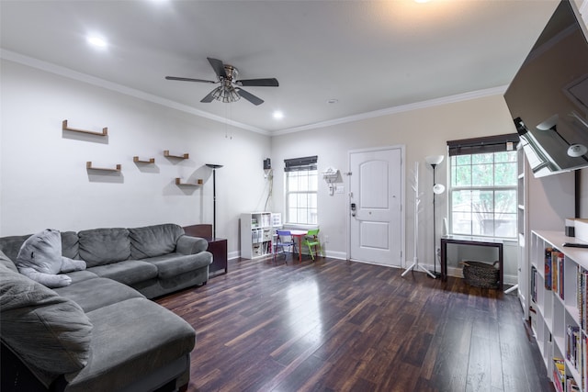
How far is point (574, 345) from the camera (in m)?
1.355
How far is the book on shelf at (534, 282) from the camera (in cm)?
229.7
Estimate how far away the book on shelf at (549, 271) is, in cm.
177.9
